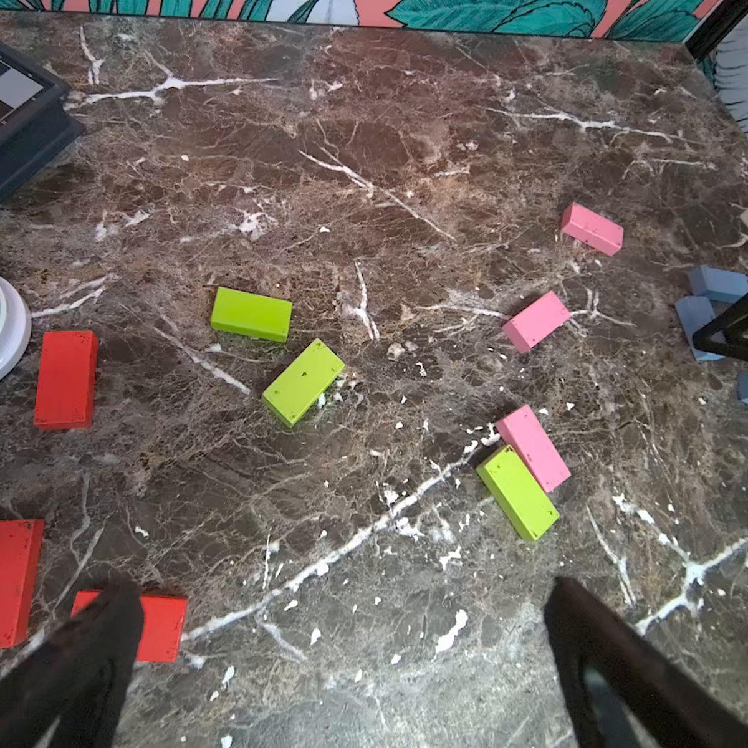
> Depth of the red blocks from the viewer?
About 11 inches.
